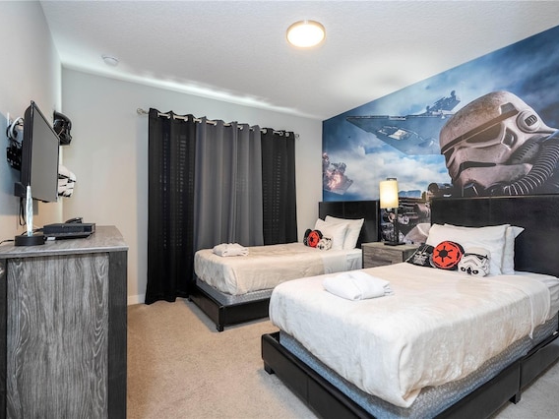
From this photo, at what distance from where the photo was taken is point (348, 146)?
4527mm

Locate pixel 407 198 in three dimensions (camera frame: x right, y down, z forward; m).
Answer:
(1.60, -0.14, 3.64)

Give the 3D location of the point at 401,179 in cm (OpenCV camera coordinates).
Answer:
(155, -38, 373)

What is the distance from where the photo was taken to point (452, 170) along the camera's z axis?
3188mm

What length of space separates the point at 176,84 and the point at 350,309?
339 cm

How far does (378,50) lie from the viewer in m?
2.81

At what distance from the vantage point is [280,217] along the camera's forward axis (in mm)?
4527

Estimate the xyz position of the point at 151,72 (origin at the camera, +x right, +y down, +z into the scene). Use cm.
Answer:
(-145, -155, 330)

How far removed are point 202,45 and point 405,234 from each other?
310 centimetres

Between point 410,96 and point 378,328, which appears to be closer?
point 378,328

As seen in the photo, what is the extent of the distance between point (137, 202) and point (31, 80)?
183cm

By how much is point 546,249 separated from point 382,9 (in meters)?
2.35

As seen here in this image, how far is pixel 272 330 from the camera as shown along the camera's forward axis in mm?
2799

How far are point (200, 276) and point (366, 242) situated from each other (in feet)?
7.25

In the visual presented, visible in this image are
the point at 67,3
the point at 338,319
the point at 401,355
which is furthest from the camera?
the point at 67,3

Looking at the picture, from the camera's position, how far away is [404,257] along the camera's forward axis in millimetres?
3223

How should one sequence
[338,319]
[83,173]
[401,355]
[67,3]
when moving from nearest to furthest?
[401,355], [338,319], [67,3], [83,173]

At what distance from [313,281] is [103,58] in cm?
302

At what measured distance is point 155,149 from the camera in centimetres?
360

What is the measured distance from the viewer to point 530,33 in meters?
2.56

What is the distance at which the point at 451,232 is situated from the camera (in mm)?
2766

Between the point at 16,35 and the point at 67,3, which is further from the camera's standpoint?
the point at 67,3

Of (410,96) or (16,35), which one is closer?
(16,35)
